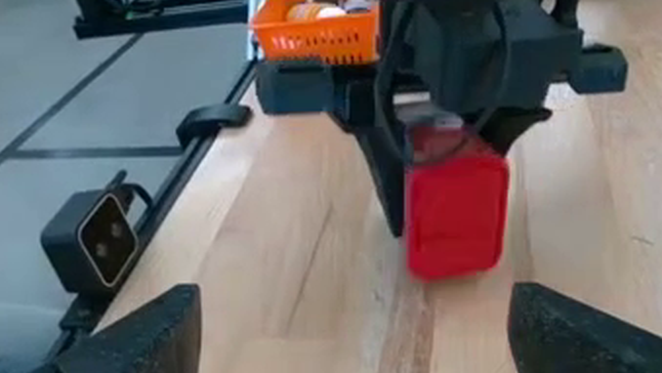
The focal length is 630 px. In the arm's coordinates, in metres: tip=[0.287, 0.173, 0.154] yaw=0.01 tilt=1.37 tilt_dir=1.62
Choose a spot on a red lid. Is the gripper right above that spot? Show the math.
Red lid: pixel (455, 188)
Spot straight below the gripper: below the image
Offset right in the image ≈ 0.047 m
Offset up in the image ≈ 0.171 m
Image right, in the arm's axes = (cos(yaw), sin(yaw)) = (cos(0.01), sin(0.01)) = (1.000, 0.010)
Image up, in the arm's axes = (-sin(yaw), cos(yaw)) = (-0.010, 1.000)
Move = offset right · image right + offset up · image up = 0.047 · (1.000, 0.010) + 0.171 · (-0.010, 1.000) = (0.045, 0.171) m
Goal = tip + move = (0.287, 0.173) + (0.045, 0.171) = (0.332, 0.344) m
Distance to move = √(0.045² + 0.171²) = 0.177 m
Lined up (within 0.02 m)? 0.177 ≥ 0.02, so no
